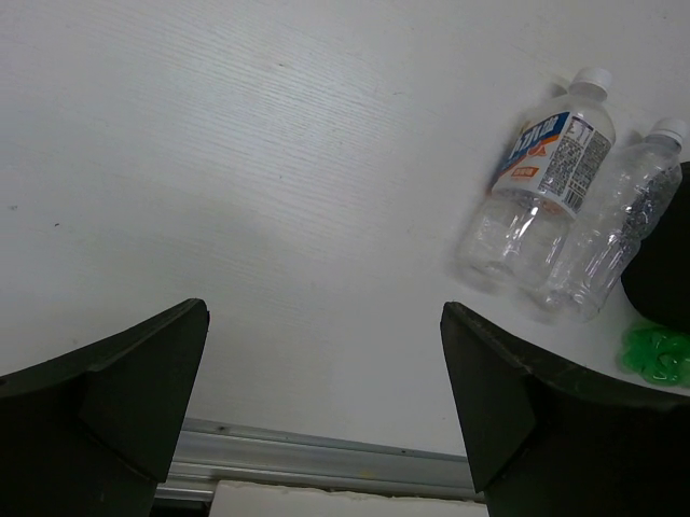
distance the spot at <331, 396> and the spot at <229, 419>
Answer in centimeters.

9.0 cm

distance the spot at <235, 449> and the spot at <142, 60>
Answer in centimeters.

31.5 cm

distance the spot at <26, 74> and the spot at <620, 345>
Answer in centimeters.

59.4 cm

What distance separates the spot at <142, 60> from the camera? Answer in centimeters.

29.7 cm

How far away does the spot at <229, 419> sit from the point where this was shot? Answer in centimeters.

35.5 cm

